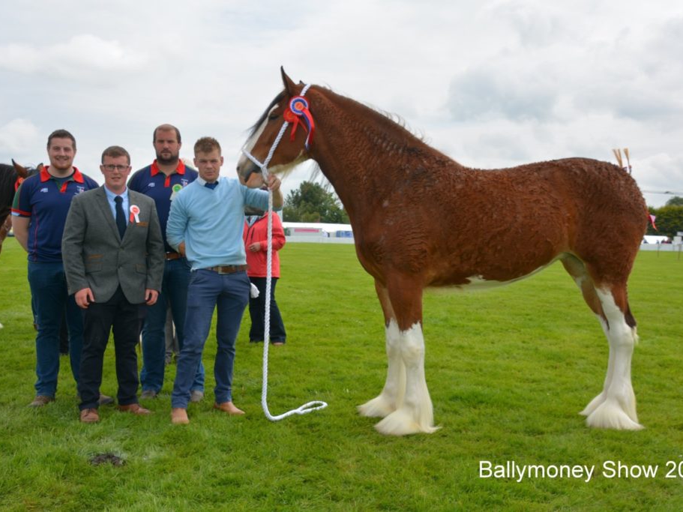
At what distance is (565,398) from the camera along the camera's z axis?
5541 millimetres

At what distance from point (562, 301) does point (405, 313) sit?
9.21m

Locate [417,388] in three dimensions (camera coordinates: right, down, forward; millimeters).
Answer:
(656, 1136, 4535)

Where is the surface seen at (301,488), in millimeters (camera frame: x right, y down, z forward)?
(-267, 1565, 3589)

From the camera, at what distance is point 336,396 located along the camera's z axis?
5586 millimetres

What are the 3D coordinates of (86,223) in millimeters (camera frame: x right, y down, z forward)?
(-2211, -287, 4673)

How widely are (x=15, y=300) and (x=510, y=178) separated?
36.3ft

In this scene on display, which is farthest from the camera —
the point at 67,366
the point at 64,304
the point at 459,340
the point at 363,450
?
the point at 459,340

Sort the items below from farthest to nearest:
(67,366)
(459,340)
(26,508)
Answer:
(459,340) > (67,366) > (26,508)

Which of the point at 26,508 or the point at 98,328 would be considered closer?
the point at 26,508

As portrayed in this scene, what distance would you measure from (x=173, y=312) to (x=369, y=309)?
20.5 feet

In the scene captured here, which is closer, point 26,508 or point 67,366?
point 26,508

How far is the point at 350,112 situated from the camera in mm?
4765

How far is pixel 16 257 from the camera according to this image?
912 inches

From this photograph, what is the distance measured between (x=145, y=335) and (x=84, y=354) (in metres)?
0.78

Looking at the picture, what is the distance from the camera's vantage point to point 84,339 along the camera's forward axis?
4.76 meters

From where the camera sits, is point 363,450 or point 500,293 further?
point 500,293

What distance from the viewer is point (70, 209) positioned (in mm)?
4649

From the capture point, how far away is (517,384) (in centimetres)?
606

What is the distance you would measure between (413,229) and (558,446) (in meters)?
2.12

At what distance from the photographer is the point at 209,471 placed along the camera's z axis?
3.81m

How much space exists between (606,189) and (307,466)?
3.52 meters

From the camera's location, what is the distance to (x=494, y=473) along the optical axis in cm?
383
